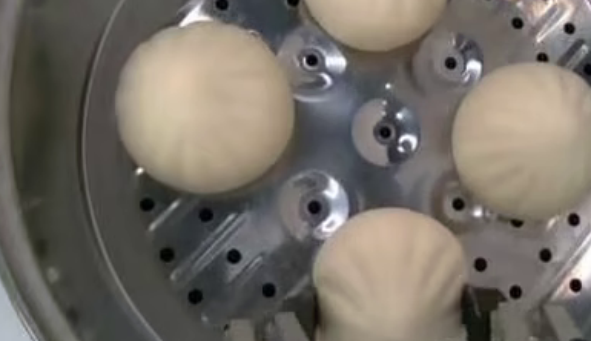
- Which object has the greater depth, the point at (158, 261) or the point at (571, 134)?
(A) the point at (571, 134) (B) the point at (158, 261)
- B
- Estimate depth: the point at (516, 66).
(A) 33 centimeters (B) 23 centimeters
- B
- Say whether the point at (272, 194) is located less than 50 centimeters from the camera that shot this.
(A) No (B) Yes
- B
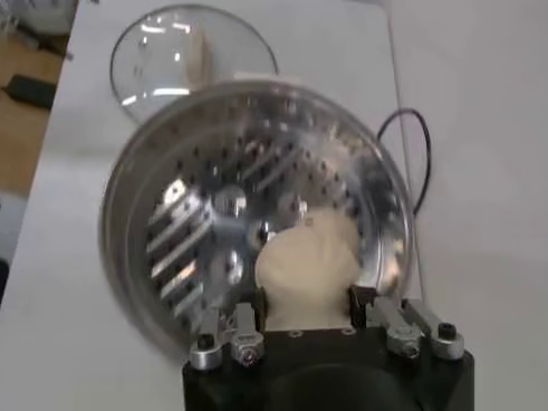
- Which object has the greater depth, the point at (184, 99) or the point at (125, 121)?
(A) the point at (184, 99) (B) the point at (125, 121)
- B
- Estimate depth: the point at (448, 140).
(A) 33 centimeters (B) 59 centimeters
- B
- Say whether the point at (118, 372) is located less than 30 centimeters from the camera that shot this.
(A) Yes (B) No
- B
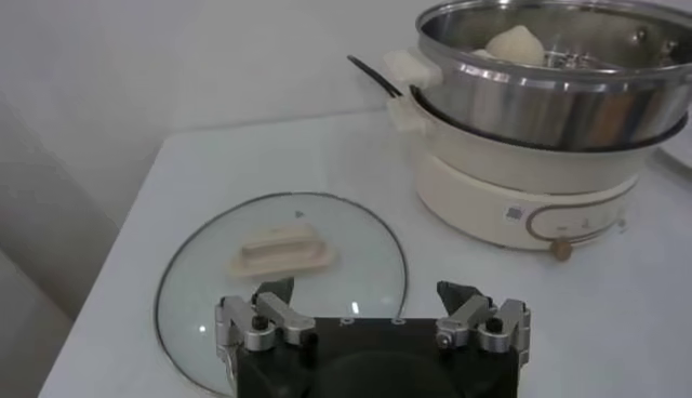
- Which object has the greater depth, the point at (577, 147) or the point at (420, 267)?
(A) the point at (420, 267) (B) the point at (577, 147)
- A
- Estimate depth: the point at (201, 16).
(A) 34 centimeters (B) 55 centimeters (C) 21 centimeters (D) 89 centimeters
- B
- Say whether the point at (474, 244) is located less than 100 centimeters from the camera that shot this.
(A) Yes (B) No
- A
